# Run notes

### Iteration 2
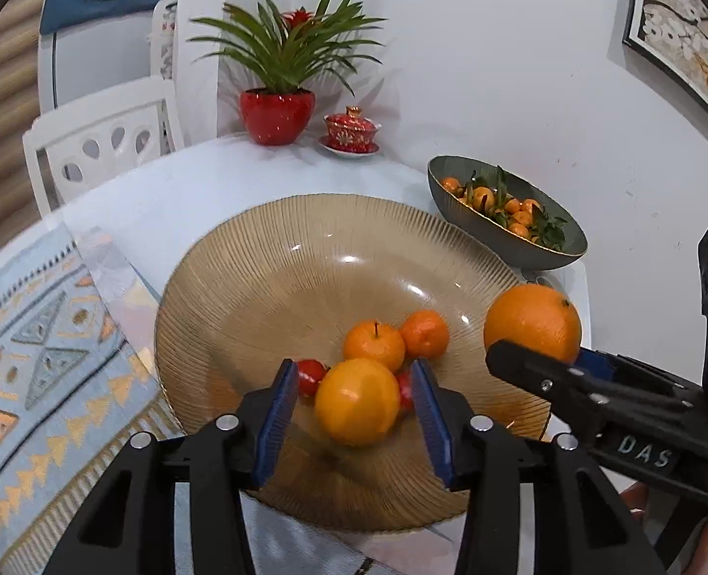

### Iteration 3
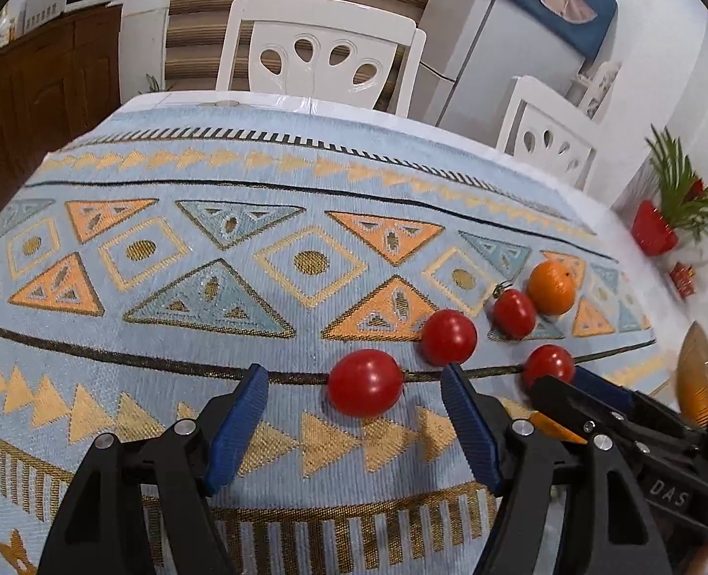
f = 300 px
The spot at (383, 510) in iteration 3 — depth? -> 9.8 cm
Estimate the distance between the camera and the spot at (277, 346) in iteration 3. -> 13.1 cm
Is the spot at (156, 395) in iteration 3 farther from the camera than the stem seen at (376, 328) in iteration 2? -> No
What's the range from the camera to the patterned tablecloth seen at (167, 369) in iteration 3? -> 10.8 cm
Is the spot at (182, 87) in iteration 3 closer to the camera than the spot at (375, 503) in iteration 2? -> No
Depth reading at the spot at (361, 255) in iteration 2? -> 28.9 cm
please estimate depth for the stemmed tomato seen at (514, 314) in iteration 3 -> 16.3 cm
